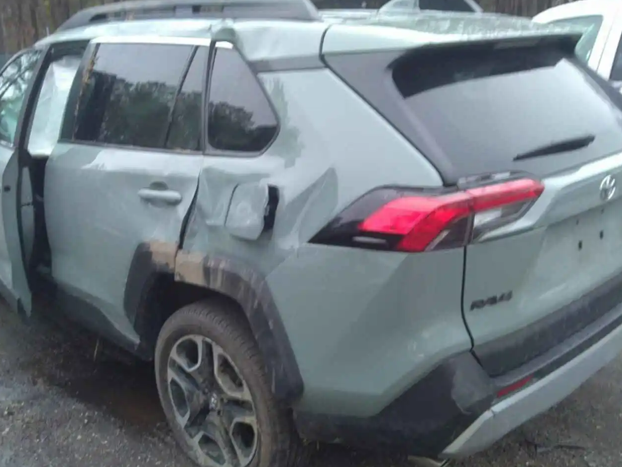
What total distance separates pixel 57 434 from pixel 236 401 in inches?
43.5

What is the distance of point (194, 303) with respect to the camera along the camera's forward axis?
2.96 meters

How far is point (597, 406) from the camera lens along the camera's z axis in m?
3.63

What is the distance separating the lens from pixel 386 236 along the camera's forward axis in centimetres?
224

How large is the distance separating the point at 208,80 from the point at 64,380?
78.7 inches

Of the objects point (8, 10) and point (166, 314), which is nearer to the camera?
point (166, 314)

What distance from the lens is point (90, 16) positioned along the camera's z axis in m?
3.82

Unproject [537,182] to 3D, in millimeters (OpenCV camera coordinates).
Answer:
(710, -159, 2391)

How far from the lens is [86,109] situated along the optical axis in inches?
139

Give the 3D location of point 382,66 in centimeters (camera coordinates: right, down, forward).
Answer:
(23, -53, 244)

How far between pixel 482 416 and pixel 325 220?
0.78 metres

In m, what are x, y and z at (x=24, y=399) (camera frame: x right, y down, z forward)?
(-1.49, 0.86, 3.78)

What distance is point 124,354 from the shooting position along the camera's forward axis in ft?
12.7

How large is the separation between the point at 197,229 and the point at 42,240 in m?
1.40

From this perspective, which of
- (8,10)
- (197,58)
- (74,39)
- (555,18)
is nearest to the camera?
(197,58)

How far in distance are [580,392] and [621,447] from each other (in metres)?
0.50

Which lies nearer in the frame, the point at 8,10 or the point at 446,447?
the point at 446,447

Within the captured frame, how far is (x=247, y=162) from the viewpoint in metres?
2.66

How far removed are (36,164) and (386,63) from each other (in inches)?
81.5

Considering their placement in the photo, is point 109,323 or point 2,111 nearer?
point 109,323

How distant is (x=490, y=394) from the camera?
7.60ft

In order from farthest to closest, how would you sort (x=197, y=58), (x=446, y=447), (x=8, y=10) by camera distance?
1. (x=8, y=10)
2. (x=197, y=58)
3. (x=446, y=447)

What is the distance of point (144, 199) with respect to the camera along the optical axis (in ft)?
9.98
